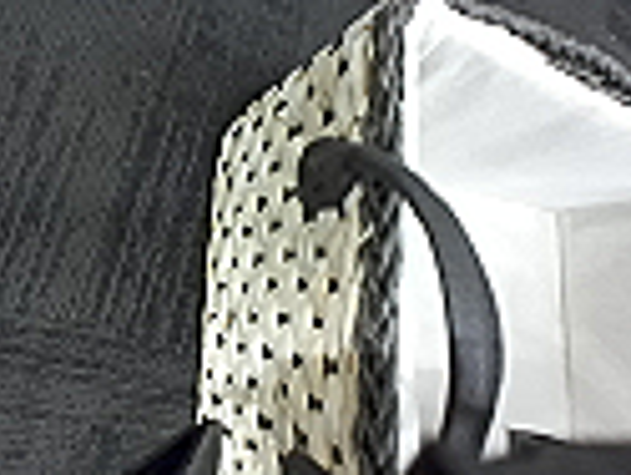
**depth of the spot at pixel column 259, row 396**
In camera coordinates, the spot at pixel column 259, row 396 has a depth of 0.220 m.

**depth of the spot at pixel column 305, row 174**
In camera coordinates, the spot at pixel column 305, row 174 has a depth of 0.206 m.

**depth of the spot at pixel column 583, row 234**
In camera coordinates, the spot at pixel column 583, row 234 has a depth of 0.465 m.

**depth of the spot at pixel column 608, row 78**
In camera coordinates, the spot at pixel column 608, row 78 has a depth of 0.249 m.

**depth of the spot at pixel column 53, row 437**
In camera coordinates, the spot at pixel column 53, row 437 has a depth of 0.240 m.

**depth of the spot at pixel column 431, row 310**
In camera coordinates, the spot at pixel column 431, row 310 has a depth of 0.388 m.

